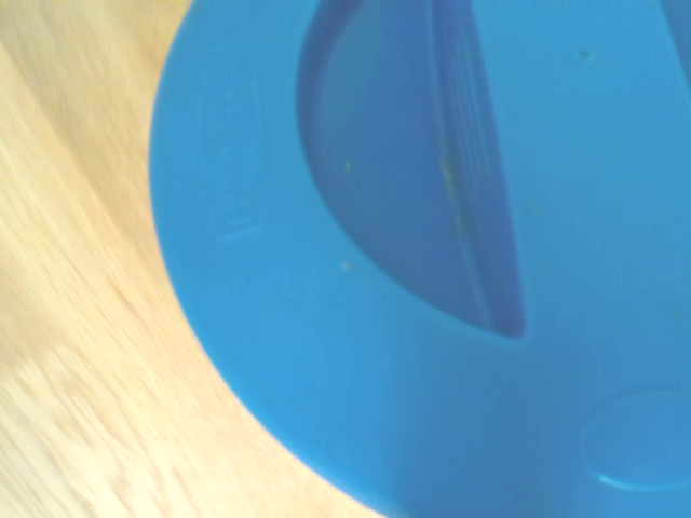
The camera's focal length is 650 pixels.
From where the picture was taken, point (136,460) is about 40.5 centimetres away.
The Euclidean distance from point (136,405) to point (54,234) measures 11.2 centimetres.
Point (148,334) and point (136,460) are 8.1 centimetres apart.
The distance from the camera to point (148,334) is 39.2 centimetres.
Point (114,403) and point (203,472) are 7.6 centimetres apart.
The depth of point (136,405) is 39.5 centimetres.
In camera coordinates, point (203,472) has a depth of 42.3 centimetres.
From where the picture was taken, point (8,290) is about 35.9 centimetres away.
